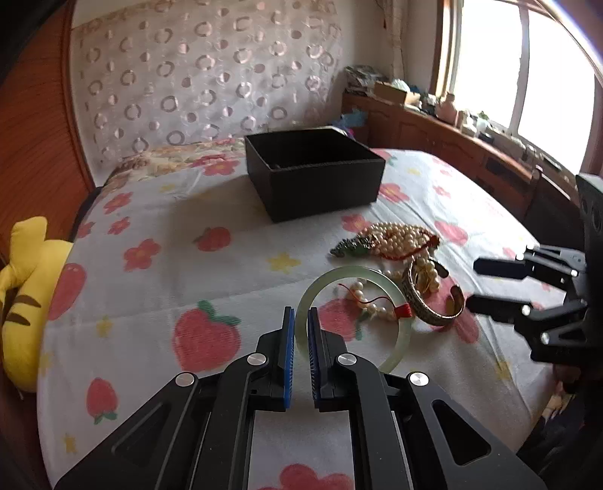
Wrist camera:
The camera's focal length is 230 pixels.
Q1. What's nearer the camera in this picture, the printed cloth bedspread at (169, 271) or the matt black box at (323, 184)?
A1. The printed cloth bedspread

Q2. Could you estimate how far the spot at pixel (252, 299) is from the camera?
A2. 16.2 centimetres

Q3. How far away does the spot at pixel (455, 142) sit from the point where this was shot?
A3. 104.8 centimetres

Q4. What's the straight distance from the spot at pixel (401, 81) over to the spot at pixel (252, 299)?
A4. 197.5 centimetres

